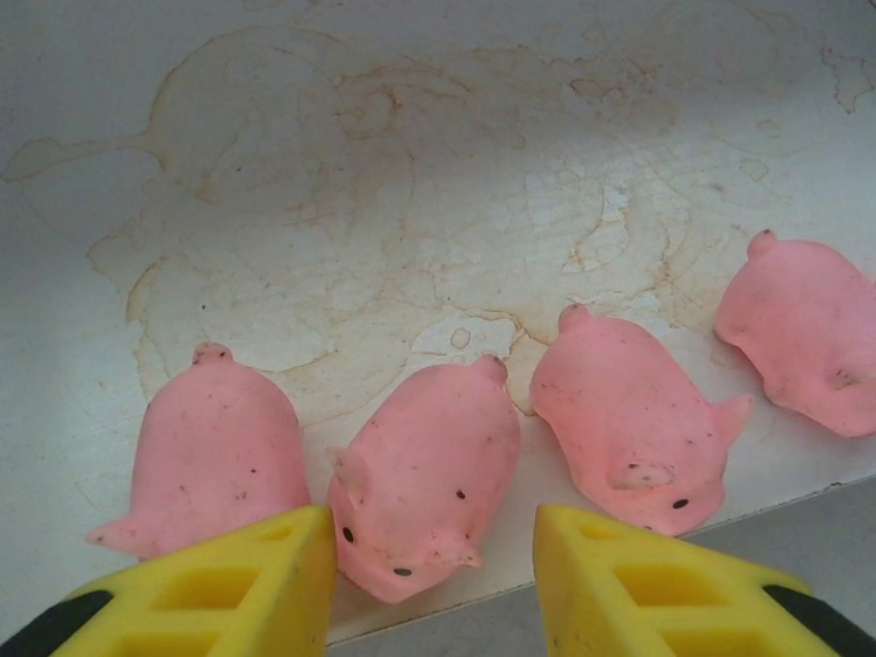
Operator: xyz of the pink pig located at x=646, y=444 relative to the camera, in inches, axes x right, y down, z forward.
Robot: (1.6, 0.8, 3.9)
Operator: Write the position of the matte pink toy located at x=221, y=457 relative to the camera as x, y, z, in inches, using the axes x right, y down, z forward.
Robot: (-1.4, 0.9, 3.7)
